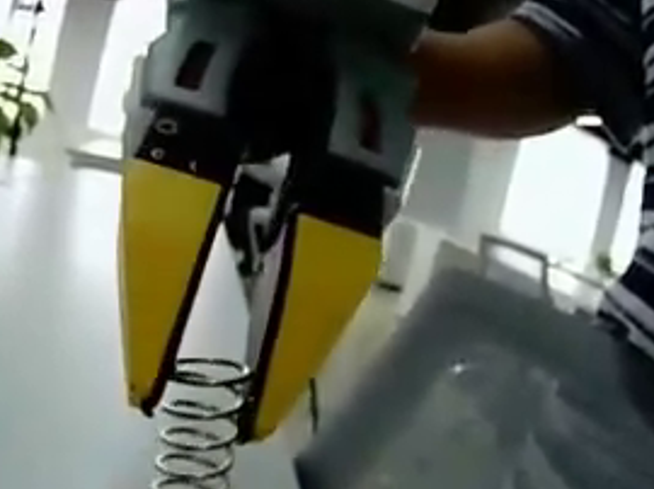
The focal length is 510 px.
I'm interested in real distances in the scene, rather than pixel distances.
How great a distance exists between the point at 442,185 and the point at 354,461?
4.59 metres

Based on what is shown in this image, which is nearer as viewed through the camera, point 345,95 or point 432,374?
point 345,95

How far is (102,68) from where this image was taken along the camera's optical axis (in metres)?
4.33

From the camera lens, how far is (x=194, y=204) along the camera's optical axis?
0.10m

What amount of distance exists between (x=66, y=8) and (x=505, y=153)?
438.7 centimetres

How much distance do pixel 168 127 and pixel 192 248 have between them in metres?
0.03

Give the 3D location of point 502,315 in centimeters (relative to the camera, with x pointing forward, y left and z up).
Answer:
(29.5, -10.8, -4.0)

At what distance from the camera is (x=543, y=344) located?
268mm

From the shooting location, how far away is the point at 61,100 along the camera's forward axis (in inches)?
167.05

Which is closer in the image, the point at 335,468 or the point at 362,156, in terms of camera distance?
the point at 362,156

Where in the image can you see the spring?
[197,466]

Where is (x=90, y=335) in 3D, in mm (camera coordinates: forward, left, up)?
(417, 209, -81)

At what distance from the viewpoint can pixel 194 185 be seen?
0.10 meters

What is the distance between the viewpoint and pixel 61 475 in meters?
0.23

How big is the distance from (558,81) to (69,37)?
5.01m

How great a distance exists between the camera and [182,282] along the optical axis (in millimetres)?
93

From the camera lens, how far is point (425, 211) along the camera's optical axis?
15.567 ft

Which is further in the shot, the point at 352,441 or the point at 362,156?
the point at 352,441
